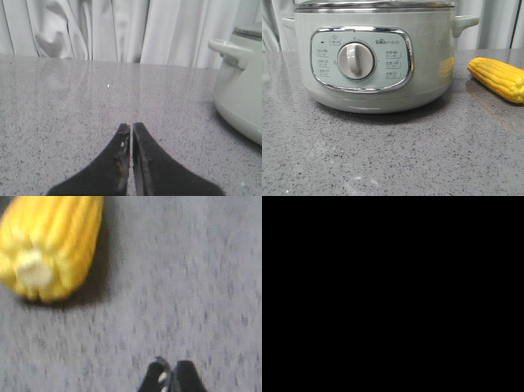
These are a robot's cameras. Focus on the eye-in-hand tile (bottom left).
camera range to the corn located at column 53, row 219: 21.9cm
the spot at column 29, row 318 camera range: 22.5cm
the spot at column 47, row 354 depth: 20.3cm
